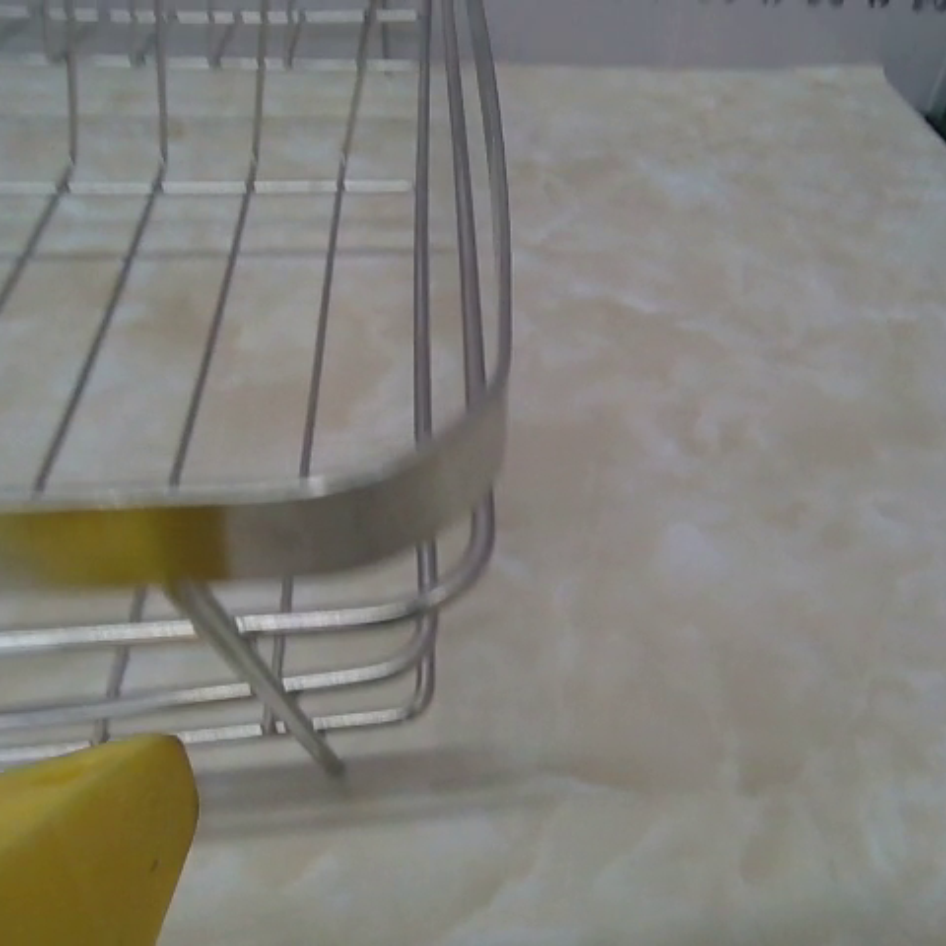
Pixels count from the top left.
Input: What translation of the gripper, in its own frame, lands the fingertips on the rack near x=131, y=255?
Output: 0.159 metres to the left, 0.025 metres up, 0.218 metres forward
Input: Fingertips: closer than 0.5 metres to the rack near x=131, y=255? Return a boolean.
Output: True
